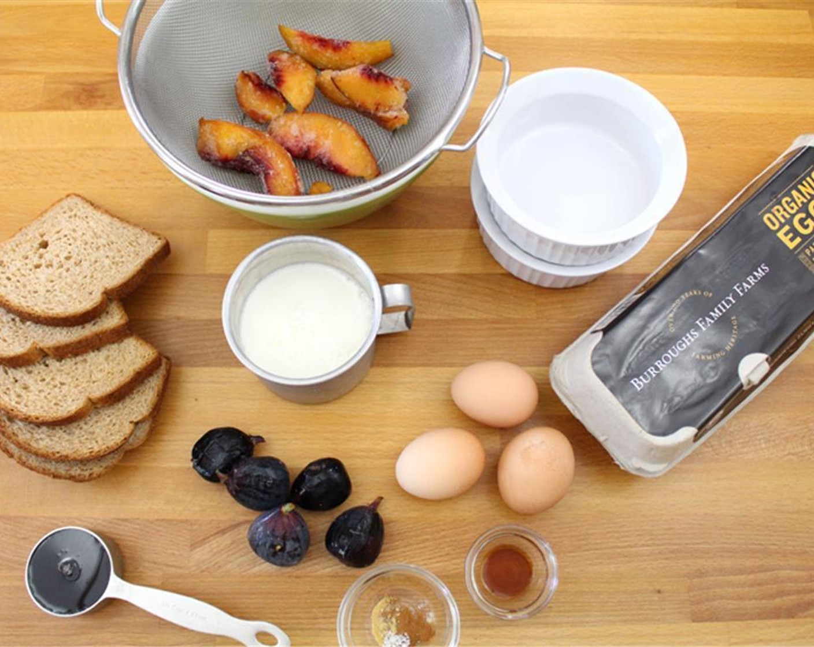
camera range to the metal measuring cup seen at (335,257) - 73.9 cm
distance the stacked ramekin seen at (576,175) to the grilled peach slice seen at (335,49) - 16.7 cm
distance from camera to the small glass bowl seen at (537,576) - 74.5 cm
